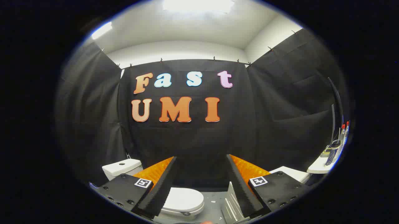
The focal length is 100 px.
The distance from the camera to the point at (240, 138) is 4 ft.
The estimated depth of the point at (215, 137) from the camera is 4 ft.
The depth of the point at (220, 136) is 4 ft.
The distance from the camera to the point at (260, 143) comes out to 4 ft.
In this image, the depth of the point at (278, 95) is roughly 3 ft.
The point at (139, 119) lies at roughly 4 ft from the camera.
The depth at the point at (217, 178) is 4 ft.
